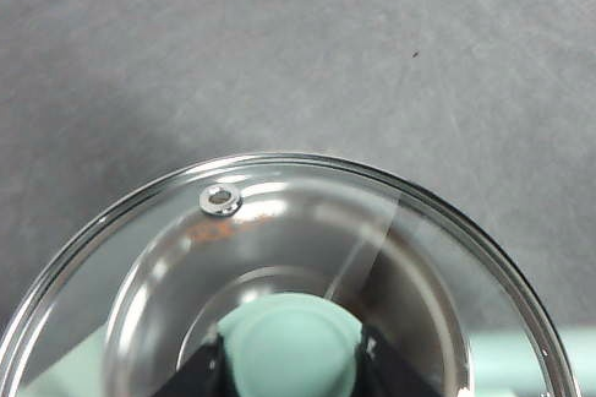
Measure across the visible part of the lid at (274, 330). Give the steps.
Physical size ≈ 15.3 cm
Edge pixels: (6, 330), (553, 330)
Size in the image = 553 − 6 = 547 px
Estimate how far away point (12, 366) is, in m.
0.15
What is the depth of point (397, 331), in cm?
17.0
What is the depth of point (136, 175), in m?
0.42
